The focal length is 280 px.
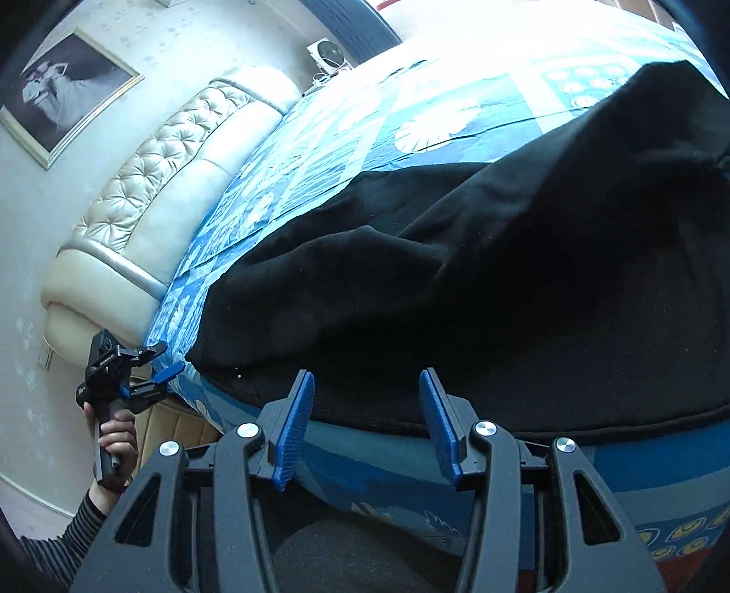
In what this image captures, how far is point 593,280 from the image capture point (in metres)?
0.109

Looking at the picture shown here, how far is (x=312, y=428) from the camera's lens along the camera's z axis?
0.187 meters

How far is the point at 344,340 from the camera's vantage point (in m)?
0.187

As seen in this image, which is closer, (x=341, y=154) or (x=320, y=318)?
(x=320, y=318)

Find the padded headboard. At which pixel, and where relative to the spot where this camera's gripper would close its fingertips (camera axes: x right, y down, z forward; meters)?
(173, 169), offset (-0.877, -0.656, 0.792)

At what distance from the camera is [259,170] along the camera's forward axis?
84.1 centimetres

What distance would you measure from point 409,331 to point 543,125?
231mm

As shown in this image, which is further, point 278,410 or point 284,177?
point 284,177

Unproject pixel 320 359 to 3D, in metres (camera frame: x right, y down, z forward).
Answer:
(-0.034, 0.038, 0.198)

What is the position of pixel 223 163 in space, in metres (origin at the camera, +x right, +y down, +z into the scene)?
(-0.680, -0.675, 1.063)

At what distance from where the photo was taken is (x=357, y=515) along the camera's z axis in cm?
21.7

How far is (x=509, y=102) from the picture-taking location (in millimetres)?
224

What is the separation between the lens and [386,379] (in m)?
0.163

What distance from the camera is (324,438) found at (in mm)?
179

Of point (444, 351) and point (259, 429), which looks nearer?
point (259, 429)

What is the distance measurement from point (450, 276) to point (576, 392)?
8.5 cm

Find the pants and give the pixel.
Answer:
[501,274]

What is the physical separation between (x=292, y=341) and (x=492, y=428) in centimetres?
16.6

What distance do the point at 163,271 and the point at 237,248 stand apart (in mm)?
633

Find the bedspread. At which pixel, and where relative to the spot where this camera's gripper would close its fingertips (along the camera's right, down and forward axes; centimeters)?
(319, 151), offset (-10.0, -35.6, 37.6)
